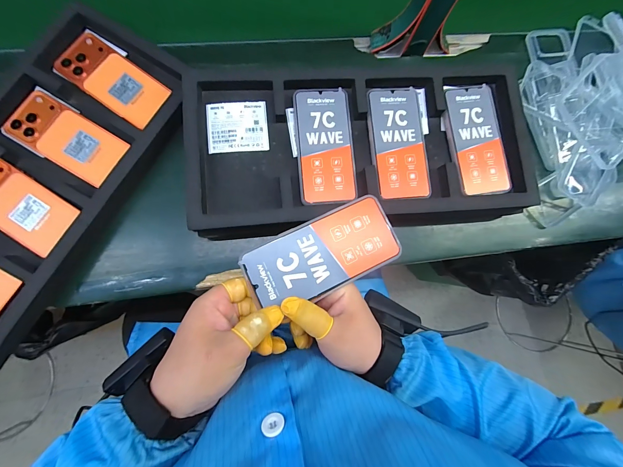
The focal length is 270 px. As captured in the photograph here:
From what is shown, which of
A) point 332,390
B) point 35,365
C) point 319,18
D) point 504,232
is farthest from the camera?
point 35,365

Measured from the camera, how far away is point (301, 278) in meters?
0.284

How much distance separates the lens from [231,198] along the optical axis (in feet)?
1.207

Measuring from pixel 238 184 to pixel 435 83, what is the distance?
320mm

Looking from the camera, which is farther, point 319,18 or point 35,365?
point 35,365

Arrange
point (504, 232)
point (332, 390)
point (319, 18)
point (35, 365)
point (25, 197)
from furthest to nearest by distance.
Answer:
1. point (35, 365)
2. point (319, 18)
3. point (504, 232)
4. point (25, 197)
5. point (332, 390)

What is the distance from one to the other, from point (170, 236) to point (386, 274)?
0.919 meters

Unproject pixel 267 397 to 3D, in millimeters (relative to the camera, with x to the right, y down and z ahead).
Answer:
(-42, 160, 263)

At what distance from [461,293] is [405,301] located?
0.269m

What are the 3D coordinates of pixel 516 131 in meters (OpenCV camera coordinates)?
(0.305, -0.152, 0.404)

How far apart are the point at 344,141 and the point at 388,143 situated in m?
0.064

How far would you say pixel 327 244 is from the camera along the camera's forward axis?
29.2 centimetres

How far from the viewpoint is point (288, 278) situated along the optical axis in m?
0.283

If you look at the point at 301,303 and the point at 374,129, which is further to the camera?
the point at 374,129

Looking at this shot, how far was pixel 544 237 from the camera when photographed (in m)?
0.457

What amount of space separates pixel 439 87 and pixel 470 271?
47.1 cm

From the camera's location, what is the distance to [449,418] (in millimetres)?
275

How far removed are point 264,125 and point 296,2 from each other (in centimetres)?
58.9

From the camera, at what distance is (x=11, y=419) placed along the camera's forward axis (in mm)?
983

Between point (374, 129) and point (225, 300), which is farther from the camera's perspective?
point (374, 129)

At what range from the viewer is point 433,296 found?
1191 mm

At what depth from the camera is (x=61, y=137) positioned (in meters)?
0.388

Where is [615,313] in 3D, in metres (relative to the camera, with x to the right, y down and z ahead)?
(0.849, 0.223, 0.759)
